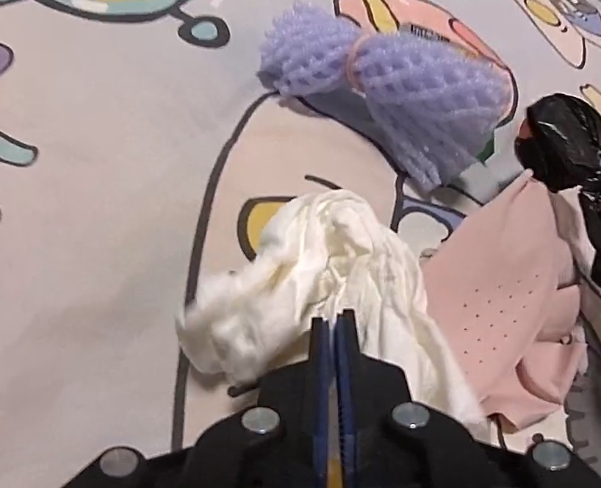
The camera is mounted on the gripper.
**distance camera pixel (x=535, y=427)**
about 0.162 m

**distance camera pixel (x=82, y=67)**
about 0.196 m

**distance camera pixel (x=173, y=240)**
about 0.162 m

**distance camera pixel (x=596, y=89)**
about 0.342 m

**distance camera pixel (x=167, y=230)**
about 0.164 m

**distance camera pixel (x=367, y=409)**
about 0.086 m

